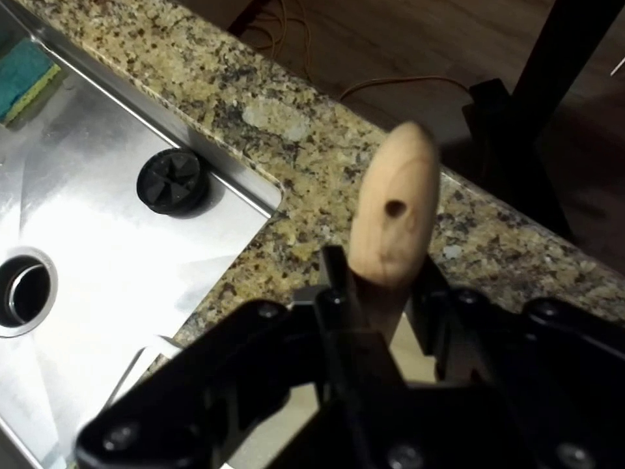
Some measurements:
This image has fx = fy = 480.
From the viewpoint of this photo, pixel (575, 249) is 35.0 centimetres away.
The camera is separated from the sponge at pixel (12, 81) by 63.0 centimetres.
From the look of it, the cooking stick at pixel (394, 175) is 14.7 centimetres from the camera.
Of pixel (211, 250) and pixel (323, 195), the more distant from the viewpoint is pixel (211, 250).
The camera depth at pixel (221, 222) is 56.6 centimetres.
Seen from the camera, pixel (502, 40) lies at a depth of 131.1 centimetres.
From pixel (359, 141) to the cooking stick at pixel (394, 175) it is 25.4 centimetres.
Between pixel (359, 141) and pixel (613, 102), the lens is nearest to pixel (359, 141).
